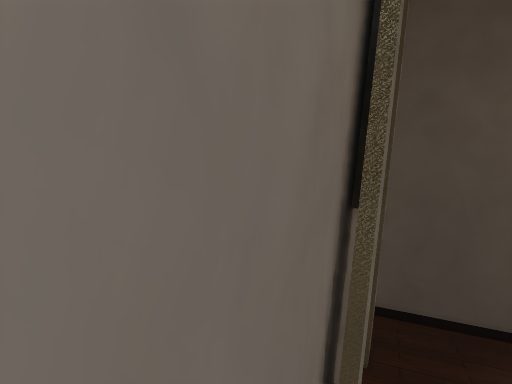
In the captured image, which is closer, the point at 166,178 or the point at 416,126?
the point at 166,178

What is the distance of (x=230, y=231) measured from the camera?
13.70 inches

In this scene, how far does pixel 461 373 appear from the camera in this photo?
2421 millimetres

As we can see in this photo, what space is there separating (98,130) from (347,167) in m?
1.016

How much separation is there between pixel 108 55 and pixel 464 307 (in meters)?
3.665

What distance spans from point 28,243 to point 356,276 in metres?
0.991

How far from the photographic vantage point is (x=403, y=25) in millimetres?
2312

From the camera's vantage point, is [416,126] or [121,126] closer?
[121,126]

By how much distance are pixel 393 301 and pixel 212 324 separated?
11.185 ft

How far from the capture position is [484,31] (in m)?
3.192

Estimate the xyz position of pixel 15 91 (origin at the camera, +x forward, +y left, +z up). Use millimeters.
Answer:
(142, 89, 37)

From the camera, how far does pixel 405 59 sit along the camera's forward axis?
133.60 inches

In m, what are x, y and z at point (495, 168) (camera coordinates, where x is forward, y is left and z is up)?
(3.146, -1.962, 0.192)

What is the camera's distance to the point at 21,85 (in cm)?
14.4

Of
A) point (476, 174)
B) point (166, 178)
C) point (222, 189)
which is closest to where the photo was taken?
point (166, 178)

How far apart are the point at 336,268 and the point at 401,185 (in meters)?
2.484

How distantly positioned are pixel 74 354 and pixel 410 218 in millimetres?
3484

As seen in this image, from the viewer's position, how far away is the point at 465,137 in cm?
322.4

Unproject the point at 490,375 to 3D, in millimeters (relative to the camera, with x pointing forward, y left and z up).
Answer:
(2437, -1488, -1164)

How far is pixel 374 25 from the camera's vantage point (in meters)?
1.269

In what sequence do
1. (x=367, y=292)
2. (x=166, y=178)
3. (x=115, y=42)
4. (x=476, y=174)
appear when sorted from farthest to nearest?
1. (x=476, y=174)
2. (x=367, y=292)
3. (x=166, y=178)
4. (x=115, y=42)

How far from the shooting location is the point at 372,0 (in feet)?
4.270

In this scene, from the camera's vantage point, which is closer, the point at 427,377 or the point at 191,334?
the point at 191,334
